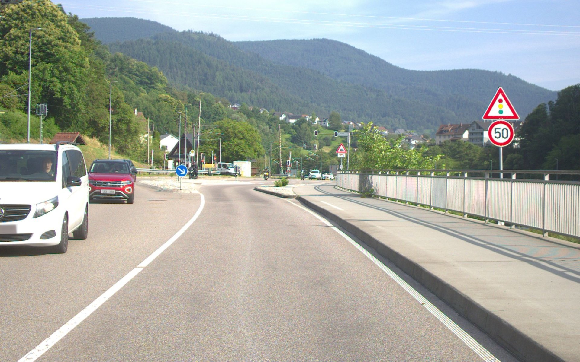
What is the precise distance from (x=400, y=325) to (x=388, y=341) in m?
1.06

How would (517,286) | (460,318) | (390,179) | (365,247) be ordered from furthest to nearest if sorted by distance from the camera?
1. (390,179)
2. (365,247)
3. (517,286)
4. (460,318)

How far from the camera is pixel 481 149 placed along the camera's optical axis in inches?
915

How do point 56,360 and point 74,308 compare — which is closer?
point 56,360

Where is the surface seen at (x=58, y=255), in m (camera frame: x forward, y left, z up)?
(16.60, 3.69, -1.24)

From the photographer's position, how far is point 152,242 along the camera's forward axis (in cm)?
1897

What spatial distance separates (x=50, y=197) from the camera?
55.9ft

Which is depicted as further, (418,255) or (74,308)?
(418,255)

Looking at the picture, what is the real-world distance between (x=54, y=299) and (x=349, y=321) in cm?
341

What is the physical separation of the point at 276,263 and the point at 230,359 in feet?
24.3

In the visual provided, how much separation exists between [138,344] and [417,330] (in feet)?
8.56

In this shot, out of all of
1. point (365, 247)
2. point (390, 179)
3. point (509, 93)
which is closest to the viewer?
point (365, 247)

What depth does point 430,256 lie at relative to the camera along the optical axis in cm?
1506

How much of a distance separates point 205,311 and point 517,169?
478 inches

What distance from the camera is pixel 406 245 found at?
16961mm

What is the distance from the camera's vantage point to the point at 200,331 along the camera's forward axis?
933cm

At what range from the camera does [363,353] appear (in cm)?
832

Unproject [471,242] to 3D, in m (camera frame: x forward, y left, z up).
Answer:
(17.53, -3.11, -1.09)

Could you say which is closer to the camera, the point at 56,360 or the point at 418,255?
the point at 56,360

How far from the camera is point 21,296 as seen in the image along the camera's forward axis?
37.9 feet

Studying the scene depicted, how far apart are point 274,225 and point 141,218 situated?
12.2ft

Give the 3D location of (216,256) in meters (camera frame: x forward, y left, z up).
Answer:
(16.56, 1.14, -1.26)

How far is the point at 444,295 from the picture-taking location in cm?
1204
